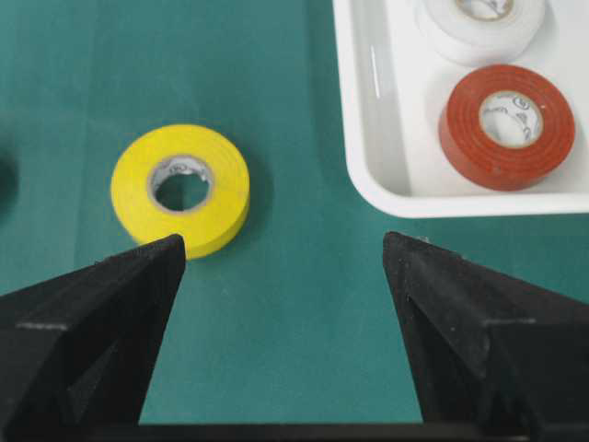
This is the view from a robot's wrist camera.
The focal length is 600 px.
distance camera to the spot at (554, 364):
8 centimeters.
the spot at (51, 203) observed depth:
33 centimeters.
distance camera to the spot at (448, 249):
33 centimeters.
